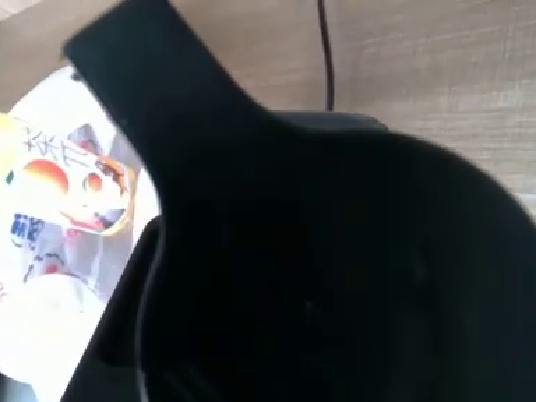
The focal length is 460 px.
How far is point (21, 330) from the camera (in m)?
0.364
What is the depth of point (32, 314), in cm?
37.5
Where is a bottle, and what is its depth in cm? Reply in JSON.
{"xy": [23, 169], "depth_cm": 33.6}
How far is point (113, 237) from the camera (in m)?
0.433
